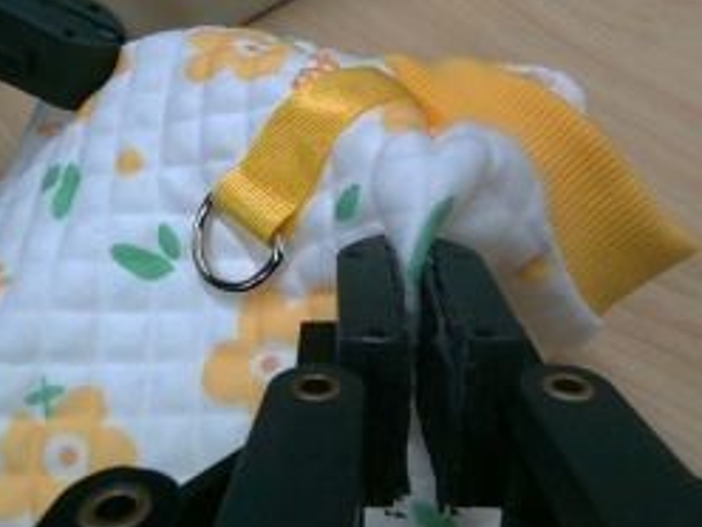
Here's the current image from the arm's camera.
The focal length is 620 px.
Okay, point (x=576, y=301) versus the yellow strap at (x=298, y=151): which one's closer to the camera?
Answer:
The yellow strap at (x=298, y=151)
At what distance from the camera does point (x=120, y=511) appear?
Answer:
55 mm
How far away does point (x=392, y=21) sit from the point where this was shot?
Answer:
313 mm
